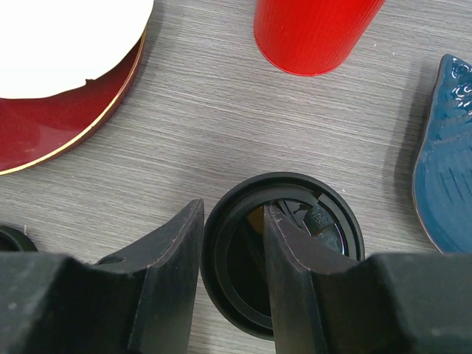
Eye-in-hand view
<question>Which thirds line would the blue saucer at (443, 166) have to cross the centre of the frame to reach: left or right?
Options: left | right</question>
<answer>left</answer>
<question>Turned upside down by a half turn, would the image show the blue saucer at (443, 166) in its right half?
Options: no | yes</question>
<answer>no</answer>
